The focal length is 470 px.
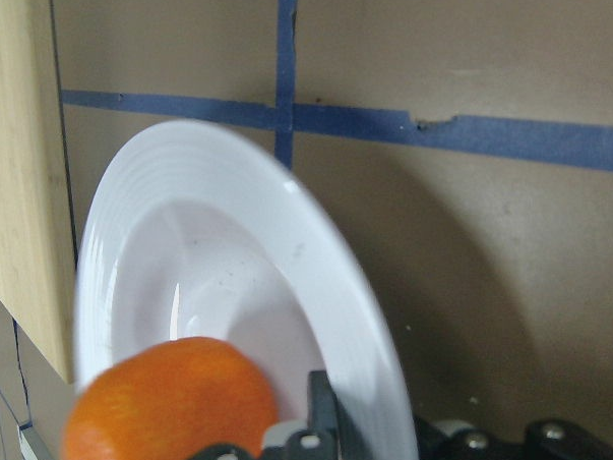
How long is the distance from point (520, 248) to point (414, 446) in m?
0.06

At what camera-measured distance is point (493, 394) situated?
0.14m

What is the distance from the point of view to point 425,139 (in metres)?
0.14

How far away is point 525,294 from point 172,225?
14.0cm

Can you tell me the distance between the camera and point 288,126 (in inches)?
6.90

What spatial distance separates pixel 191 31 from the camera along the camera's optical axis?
0.21 metres

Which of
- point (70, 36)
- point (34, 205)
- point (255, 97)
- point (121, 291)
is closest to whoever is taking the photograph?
point (255, 97)

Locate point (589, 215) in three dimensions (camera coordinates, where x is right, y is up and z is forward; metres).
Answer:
(0.066, 0.003, 0.110)

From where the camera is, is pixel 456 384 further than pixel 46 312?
No

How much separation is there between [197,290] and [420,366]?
0.11 meters

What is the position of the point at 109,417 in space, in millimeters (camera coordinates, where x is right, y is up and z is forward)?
(-67, -64, 161)

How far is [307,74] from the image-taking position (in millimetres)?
164

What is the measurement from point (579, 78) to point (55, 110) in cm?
33.5

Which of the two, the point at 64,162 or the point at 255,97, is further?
the point at 64,162

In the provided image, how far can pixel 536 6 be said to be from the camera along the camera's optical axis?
0.363 feet

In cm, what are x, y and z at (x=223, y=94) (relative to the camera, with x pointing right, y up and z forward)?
(-3.5, 5.7, 20.0)

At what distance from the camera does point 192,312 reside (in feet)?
0.73

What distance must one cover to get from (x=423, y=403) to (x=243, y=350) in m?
0.08

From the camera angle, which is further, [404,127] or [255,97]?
[255,97]

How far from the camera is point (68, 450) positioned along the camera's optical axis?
165 millimetres

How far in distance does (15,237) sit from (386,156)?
407mm

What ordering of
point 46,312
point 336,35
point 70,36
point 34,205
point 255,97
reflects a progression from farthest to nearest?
point 46,312 → point 34,205 → point 70,36 → point 255,97 → point 336,35

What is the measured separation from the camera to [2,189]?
1.435 feet
